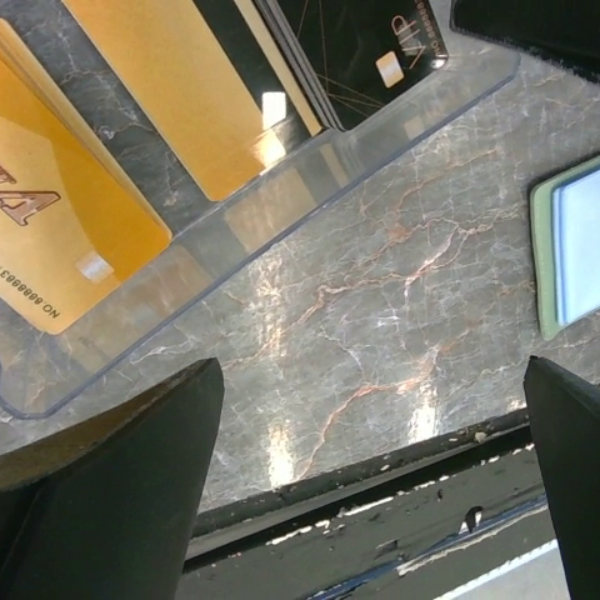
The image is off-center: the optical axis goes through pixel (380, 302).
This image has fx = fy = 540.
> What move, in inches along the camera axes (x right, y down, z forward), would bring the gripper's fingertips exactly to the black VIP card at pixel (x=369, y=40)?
(-0.1, -4.5, 1.9)
